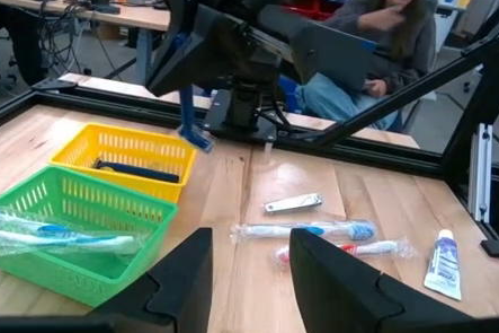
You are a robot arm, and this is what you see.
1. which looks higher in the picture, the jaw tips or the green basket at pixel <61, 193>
the green basket at pixel <61, 193>
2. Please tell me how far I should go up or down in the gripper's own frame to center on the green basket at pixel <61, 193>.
88 millimetres down
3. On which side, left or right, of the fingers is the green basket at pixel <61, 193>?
left
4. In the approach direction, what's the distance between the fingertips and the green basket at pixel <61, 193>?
about 268 millimetres
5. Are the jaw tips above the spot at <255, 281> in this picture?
yes
